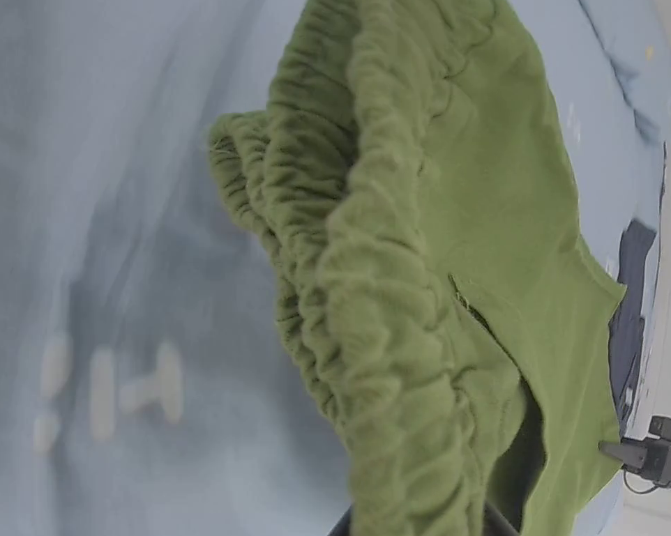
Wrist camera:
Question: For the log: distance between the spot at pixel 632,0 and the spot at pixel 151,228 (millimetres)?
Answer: Close to 691 millimetres.

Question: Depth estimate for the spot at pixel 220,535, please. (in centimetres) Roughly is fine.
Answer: 12 centimetres from the camera.

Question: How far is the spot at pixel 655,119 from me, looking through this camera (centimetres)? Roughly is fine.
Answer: 51 centimetres.

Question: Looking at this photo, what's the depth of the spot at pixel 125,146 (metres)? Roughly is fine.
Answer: Its depth is about 0.10 metres.

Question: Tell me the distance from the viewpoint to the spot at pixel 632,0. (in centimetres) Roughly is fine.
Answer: I'd estimate 37 centimetres.

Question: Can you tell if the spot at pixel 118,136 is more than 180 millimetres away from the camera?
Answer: nope

